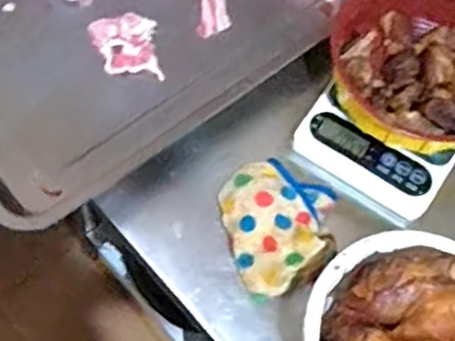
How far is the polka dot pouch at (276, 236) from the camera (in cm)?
58.0
